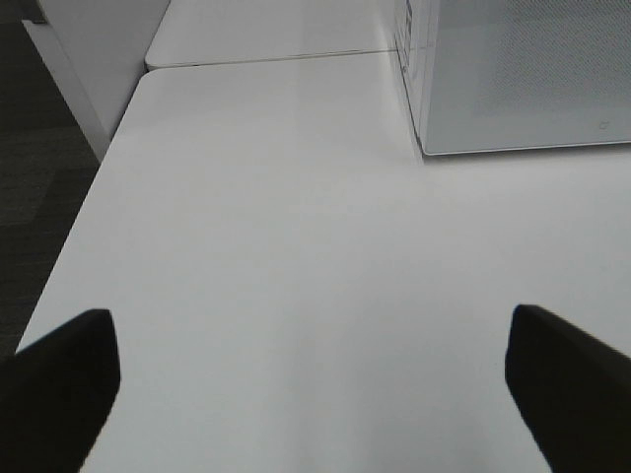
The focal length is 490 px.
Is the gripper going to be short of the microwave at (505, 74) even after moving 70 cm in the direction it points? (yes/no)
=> no
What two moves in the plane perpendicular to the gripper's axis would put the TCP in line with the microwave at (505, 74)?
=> right 18.1 cm / up 3.4 cm
